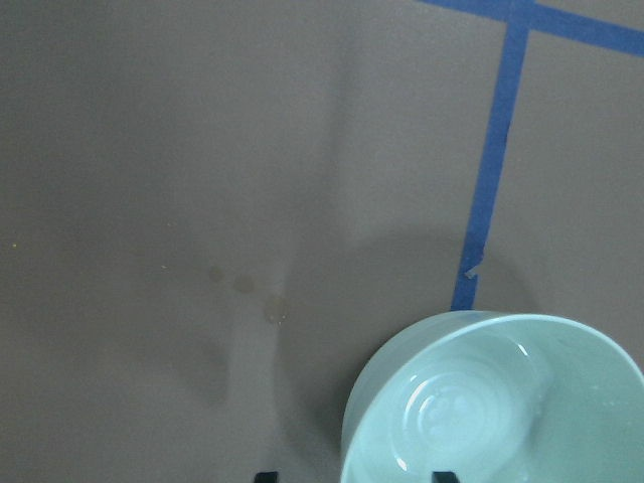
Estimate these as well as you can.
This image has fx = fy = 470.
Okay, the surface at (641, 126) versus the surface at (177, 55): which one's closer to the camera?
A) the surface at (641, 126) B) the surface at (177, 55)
B) the surface at (177, 55)
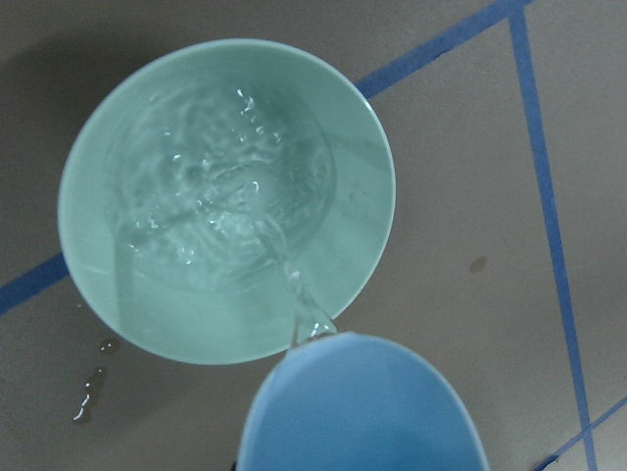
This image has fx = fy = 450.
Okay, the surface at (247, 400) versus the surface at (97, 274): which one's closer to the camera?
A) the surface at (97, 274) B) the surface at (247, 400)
A) the surface at (97, 274)
